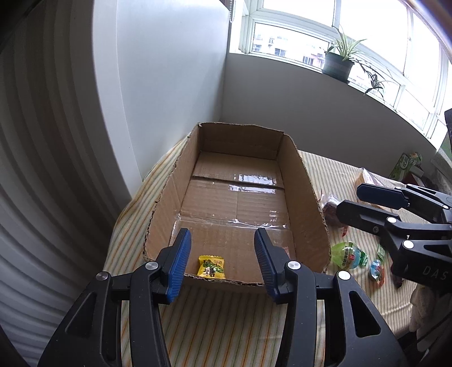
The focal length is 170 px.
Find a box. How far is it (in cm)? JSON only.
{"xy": [236, 180], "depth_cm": 27.4}
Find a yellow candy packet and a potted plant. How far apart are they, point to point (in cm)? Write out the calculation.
Yellow candy packet: at (211, 265), depth ≈ 16.7 cm
Potted plant: at (338, 65), depth ≈ 47.4 cm
Difference in the image plane ≈ 77.8 cm
Depth difference = 47.4 - 16.7 = 30.7 cm
Straight-line distance = √(difference in the image plane² + depth difference²) = √(77.8² + 30.7²) = 83.6 cm
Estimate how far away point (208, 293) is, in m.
0.15
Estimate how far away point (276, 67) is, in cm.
56.0
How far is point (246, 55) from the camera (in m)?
0.55
